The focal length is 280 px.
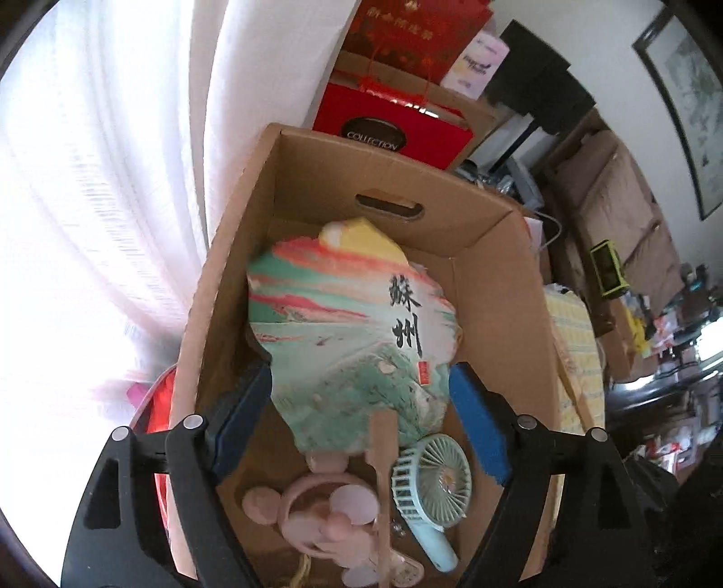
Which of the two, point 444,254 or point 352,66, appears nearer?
point 444,254

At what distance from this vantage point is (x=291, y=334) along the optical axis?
20.7 cm

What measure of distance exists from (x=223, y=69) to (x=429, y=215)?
0.721 feet

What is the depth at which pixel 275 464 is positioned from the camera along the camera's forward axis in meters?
0.180

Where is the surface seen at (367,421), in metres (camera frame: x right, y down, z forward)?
(0.006, 0.095, 0.189)

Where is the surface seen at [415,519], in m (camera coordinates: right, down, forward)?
(0.041, 0.165, 0.150)

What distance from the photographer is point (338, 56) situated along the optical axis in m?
0.353

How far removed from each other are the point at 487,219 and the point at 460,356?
0.143m

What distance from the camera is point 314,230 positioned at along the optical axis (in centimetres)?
27.7

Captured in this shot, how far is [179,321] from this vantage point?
259 millimetres

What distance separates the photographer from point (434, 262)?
31.5 cm

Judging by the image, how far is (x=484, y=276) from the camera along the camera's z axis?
10.50 inches

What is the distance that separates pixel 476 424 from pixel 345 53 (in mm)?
532

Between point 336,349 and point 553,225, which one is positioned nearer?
point 336,349

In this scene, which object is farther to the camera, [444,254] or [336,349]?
[444,254]

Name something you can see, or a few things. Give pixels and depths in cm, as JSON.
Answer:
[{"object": "mint plastic handheld fan", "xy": [429, 475], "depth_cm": 16.9}, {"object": "corrugated cardboard box", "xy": [493, 281], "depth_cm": 25.2}, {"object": "painted paper fan", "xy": [344, 326], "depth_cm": 22.5}]

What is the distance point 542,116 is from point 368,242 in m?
0.823

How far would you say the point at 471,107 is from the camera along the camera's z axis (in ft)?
1.451
